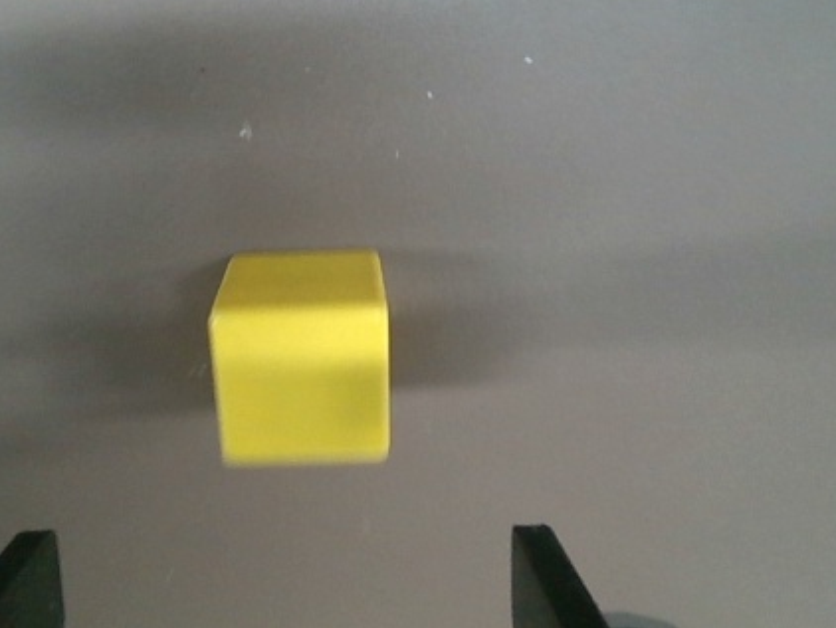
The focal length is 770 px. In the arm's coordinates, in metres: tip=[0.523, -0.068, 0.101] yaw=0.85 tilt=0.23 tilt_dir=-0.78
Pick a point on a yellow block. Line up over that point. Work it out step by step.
Yellow block: pixel (300, 321)
Going straight down, the gripper lands at: (300, 404)
Error right in the picture ≈ 0.000 m
Error up in the picture ≈ 0.025 m
Picture right, in the arm's axes = (cos(yaw), sin(yaw)) = (cos(0.85), sin(0.85)) = (0.660, 0.751)
Picture up, in the arm's axes = (-sin(yaw), cos(yaw)) = (-0.751, 0.660)
Move = error right · picture right + error up · picture up = 0.000 · (0.660, 0.751) + 0.025 · (-0.751, 0.660) = (-0.019, 0.017) m
Goal = tip + move = (0.523, -0.068) + (-0.019, 0.017) = (0.504, -0.051) m
Length of the move = √((-0.019)² + 0.017²) = 0.025 m
Lined up before moving (within 0.02 m)? 0.025 ≥ 0.02, so no
